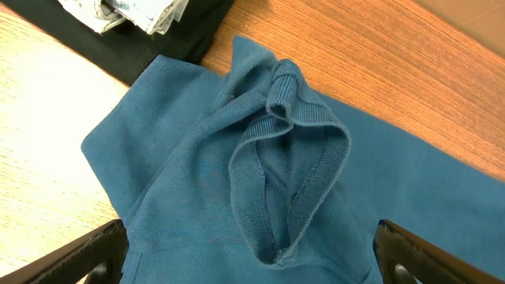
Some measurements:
The in-plane displacement between the gripper axis and the black garment located at (121,50) amounts to 112 mm left and 47 mm up.
Projected onto the approach axis, the distance from the fingertips to the black garment located at (121,50) comes to 159 mm.
